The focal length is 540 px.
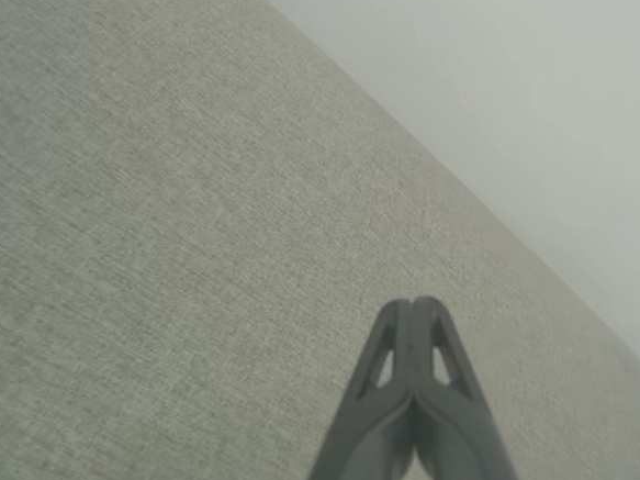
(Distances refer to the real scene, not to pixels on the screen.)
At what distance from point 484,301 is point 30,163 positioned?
0.246m

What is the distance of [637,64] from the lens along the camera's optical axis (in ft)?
1.728

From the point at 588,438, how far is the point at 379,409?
0.308m

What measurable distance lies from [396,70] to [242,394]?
19.24 inches

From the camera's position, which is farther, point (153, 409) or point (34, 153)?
point (34, 153)

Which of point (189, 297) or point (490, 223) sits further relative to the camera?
point (490, 223)

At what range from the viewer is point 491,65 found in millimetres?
573

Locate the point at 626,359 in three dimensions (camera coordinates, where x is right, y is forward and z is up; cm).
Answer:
(27.4, 43.4, -10.7)

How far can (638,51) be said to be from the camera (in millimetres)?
520

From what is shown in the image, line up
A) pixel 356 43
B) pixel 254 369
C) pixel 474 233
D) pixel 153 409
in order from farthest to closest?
pixel 356 43
pixel 474 233
pixel 254 369
pixel 153 409

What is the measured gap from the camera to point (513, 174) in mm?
633

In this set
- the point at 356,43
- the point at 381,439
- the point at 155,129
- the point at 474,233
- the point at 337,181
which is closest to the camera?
the point at 381,439

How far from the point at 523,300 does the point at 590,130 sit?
0.314 m

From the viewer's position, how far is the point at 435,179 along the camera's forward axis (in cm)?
40.2

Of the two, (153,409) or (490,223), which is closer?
(153,409)

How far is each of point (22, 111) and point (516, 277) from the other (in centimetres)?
31.2

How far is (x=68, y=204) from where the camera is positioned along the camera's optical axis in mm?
204

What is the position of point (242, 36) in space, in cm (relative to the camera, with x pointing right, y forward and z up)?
(-4.5, 34.5, 12.2)

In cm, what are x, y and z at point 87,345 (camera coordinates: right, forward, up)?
(-7.0, 18.0, -3.3)

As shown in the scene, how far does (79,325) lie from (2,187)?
5.2cm

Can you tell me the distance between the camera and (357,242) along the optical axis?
0.287 m

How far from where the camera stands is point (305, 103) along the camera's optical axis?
34.5cm

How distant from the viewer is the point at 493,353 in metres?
0.302
